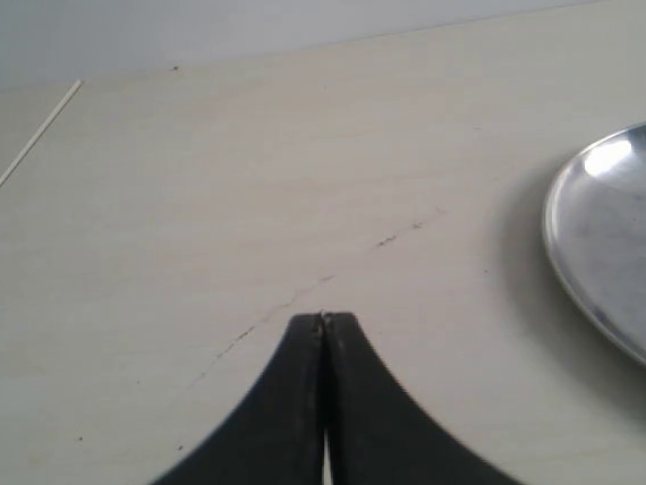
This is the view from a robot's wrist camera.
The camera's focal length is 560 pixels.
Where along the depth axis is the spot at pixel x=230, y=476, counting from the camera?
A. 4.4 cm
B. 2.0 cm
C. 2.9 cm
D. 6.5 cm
D
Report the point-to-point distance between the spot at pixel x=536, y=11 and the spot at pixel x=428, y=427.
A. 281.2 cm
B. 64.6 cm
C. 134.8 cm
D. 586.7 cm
B
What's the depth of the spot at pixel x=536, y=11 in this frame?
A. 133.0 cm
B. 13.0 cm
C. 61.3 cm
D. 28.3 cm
C
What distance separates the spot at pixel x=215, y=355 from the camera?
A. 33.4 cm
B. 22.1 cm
A
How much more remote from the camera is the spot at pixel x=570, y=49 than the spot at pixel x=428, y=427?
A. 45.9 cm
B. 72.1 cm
A
